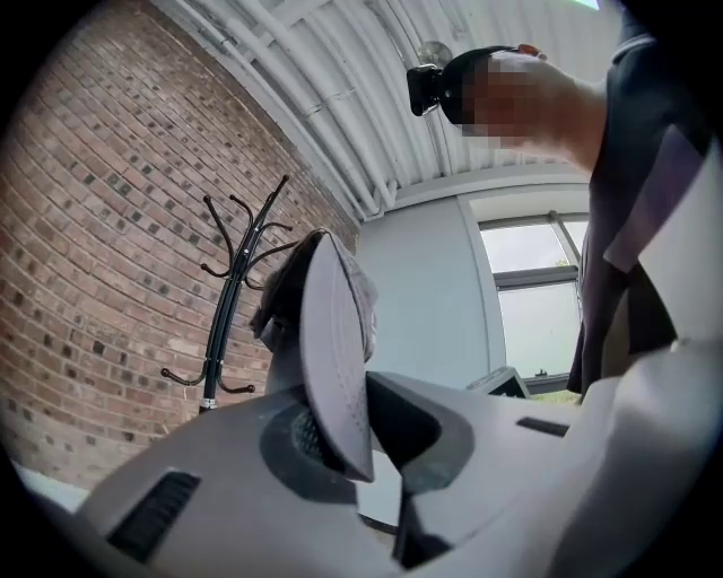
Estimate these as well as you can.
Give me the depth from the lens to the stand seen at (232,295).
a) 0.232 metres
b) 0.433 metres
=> b
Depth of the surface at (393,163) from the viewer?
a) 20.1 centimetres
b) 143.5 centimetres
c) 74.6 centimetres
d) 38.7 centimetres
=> b
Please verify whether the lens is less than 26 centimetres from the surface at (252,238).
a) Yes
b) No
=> b
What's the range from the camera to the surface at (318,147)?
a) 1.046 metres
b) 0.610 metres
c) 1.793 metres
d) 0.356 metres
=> a
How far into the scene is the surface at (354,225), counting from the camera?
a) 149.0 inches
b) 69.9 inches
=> b
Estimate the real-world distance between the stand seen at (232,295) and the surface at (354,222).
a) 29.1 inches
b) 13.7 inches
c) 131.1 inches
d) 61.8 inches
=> d
